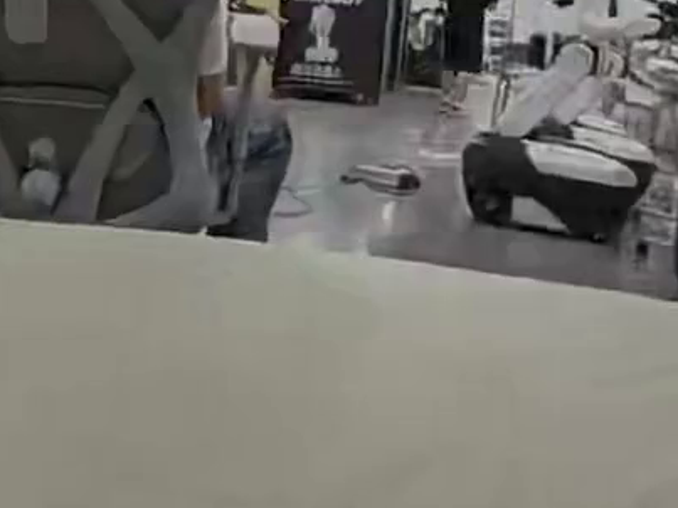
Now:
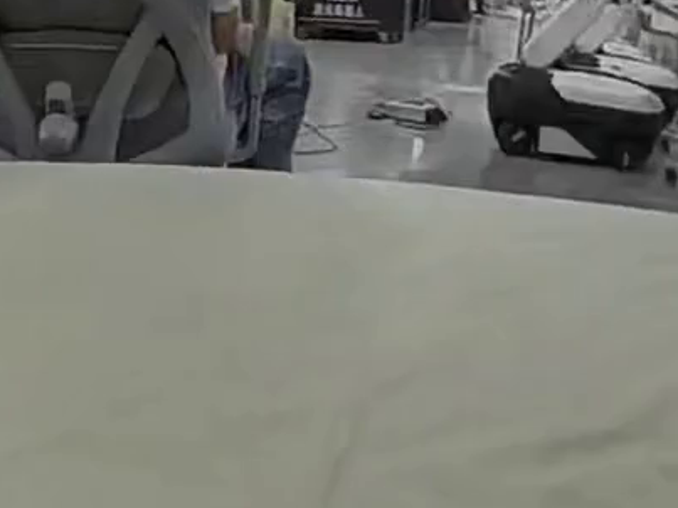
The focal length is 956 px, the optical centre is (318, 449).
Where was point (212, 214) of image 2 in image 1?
[193, 284]
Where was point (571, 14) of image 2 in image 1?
[548, 85]
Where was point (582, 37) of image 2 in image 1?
[559, 108]
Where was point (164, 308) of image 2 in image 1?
[149, 384]
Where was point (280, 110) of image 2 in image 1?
[260, 175]
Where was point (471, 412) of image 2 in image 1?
[459, 506]
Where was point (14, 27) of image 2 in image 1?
[1, 81]
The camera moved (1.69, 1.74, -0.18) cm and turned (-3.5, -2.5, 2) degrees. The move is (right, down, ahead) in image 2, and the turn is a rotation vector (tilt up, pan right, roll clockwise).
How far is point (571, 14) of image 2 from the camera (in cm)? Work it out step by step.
Same point in image 1: (548, 85)
Lens distortion: too large to triangulate
Depth ≈ 341.3 cm
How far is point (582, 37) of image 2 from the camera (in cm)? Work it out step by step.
Same point in image 1: (559, 108)
Lens distortion: too large to triangulate
Depth ≈ 353.3 cm
